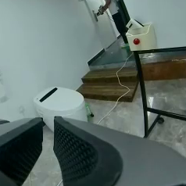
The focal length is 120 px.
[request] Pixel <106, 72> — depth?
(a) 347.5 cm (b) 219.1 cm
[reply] (b) 219.1 cm
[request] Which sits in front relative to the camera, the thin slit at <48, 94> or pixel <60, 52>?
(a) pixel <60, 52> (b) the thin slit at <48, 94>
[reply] (b) the thin slit at <48, 94>
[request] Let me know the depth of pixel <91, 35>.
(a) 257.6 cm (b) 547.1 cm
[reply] (a) 257.6 cm
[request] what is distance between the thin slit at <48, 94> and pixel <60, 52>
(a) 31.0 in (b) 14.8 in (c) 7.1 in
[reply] (a) 31.0 in
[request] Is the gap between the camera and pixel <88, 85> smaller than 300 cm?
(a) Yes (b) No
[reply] (a) Yes
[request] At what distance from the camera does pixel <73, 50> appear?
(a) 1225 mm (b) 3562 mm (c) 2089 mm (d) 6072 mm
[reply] (c) 2089 mm
